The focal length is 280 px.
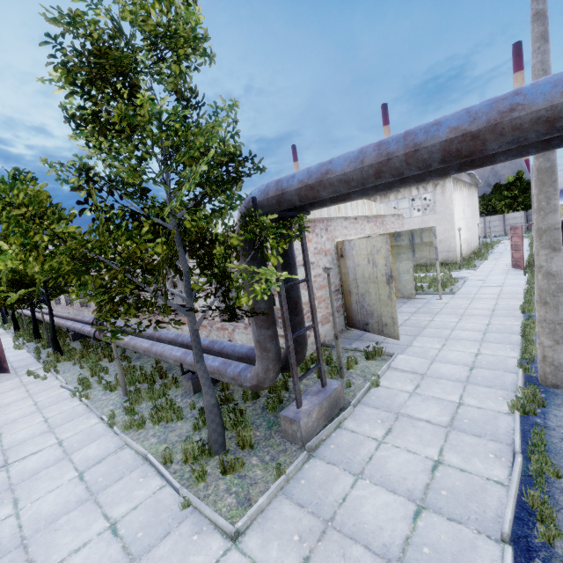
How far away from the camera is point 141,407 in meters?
8.51

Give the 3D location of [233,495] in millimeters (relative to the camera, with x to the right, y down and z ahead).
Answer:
(-835, 3730, 4902)

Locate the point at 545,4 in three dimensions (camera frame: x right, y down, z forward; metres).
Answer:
(5.17, -5.41, 5.51)

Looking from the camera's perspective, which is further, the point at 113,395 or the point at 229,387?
the point at 113,395

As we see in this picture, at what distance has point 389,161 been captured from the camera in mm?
3729

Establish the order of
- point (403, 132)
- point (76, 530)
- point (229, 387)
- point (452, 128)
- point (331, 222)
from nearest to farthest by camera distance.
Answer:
point (452, 128), point (403, 132), point (76, 530), point (229, 387), point (331, 222)

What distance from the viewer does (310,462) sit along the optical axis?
5.38 m

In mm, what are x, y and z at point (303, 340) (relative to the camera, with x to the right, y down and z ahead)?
(559, 1480, 7016)

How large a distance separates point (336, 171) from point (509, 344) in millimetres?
8696

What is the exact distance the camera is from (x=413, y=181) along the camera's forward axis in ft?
15.2

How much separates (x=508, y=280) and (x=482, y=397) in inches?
565

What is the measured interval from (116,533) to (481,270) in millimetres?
25156

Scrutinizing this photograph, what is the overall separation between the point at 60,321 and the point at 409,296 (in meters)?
24.1

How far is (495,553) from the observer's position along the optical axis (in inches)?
137

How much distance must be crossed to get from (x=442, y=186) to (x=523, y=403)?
2445cm

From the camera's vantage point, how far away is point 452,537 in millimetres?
3736

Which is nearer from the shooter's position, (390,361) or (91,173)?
(91,173)

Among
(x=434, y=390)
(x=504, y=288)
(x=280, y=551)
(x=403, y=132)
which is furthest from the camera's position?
(x=504, y=288)

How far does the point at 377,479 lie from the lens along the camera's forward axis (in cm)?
477

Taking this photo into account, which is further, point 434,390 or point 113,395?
point 113,395

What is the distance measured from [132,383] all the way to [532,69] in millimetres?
13974

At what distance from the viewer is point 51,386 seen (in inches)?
448

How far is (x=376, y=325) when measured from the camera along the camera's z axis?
11.1 metres
